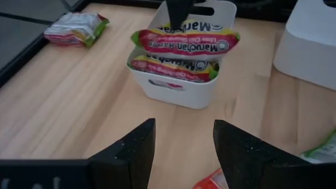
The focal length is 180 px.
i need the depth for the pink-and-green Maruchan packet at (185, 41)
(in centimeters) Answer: about 23.4 cm
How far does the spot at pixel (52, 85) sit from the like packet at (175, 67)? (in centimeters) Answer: about 29.1 cm
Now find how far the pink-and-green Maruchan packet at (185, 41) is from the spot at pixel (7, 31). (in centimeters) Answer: about 284.9 cm
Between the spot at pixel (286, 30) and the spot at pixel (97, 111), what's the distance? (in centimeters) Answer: about 34.3 cm
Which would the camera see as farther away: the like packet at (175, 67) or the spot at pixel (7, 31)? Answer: the spot at pixel (7, 31)
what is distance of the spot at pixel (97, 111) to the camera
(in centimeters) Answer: about 32.4 cm
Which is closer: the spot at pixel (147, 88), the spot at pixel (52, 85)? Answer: the spot at pixel (147, 88)
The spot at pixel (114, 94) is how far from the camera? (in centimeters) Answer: about 34.1 cm
